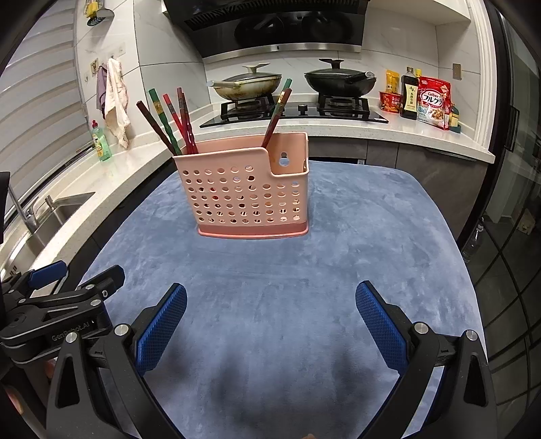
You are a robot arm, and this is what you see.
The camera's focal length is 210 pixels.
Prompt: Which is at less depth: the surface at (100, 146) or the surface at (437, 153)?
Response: surface at (437, 153)

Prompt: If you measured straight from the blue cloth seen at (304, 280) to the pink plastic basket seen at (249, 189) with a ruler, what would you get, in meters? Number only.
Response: 0.141

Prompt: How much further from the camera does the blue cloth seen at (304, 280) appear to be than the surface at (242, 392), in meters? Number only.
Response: 0.100

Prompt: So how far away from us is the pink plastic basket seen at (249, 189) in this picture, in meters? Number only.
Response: 0.277

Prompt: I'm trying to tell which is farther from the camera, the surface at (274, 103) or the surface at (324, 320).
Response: surface at (274, 103)

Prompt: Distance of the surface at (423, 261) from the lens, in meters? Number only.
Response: 0.256

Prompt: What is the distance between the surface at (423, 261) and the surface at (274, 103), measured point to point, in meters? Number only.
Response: 1.106

